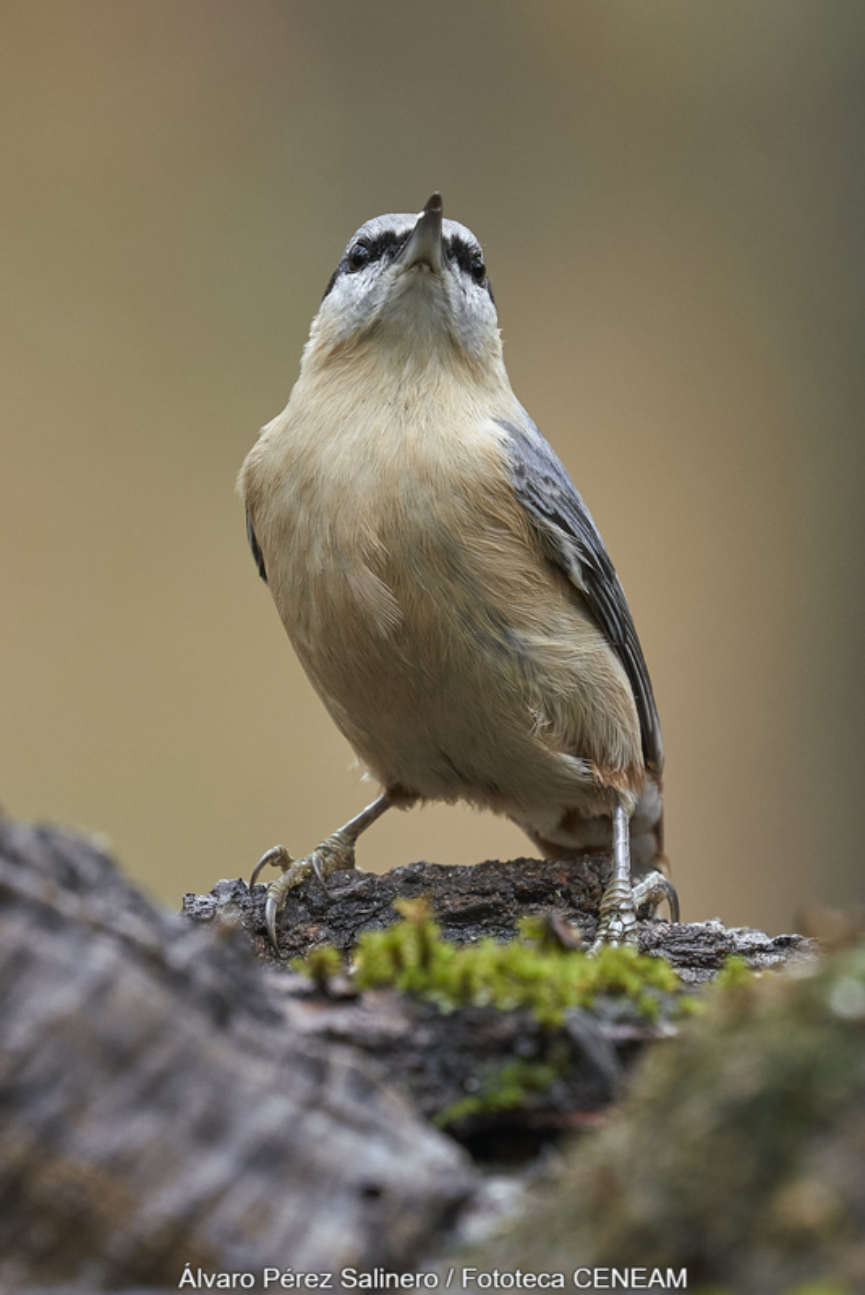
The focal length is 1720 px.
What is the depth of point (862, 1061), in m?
0.142
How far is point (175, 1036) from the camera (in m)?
0.149
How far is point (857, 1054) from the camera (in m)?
0.142
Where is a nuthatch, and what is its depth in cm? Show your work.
Pixel: (454, 575)
Opposite edges: (344, 258), (596, 944)
Size in the image = sqrt((596 - 344)^2 + (944 - 258)^2) = 731 px
Actual size ≈ 11.0 cm
Depth = focal length * actual size / size in the image = 1720 * 11.0 / 731 = 25.9 cm
